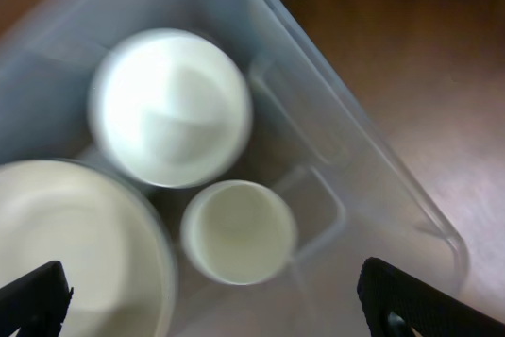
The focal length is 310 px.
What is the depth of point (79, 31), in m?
0.200
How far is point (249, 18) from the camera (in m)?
0.206
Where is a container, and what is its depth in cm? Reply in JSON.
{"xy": [5, 116], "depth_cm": 22.2}
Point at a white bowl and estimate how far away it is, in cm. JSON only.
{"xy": [171, 105], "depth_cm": 27.9}
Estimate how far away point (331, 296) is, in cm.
31.8
